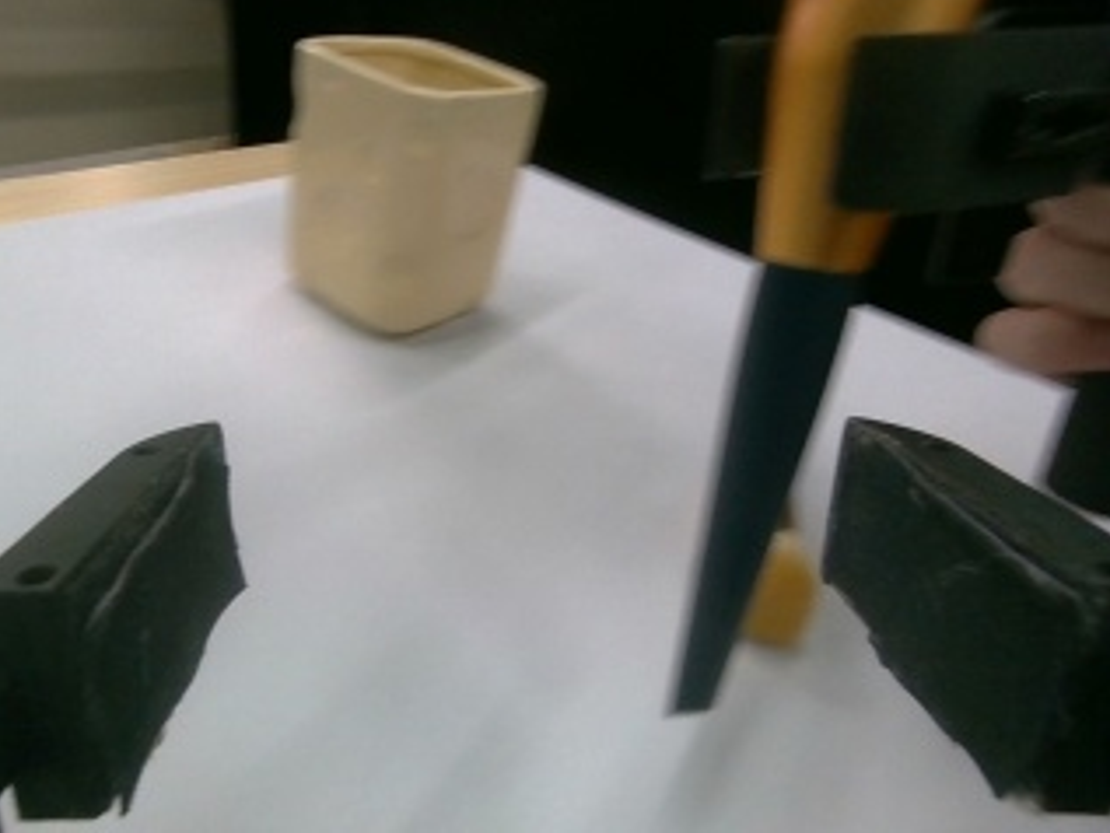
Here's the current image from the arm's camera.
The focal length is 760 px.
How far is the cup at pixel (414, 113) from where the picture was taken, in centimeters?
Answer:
27.9
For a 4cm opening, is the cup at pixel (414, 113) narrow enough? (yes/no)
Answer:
no
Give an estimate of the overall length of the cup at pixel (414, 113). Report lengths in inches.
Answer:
5.3
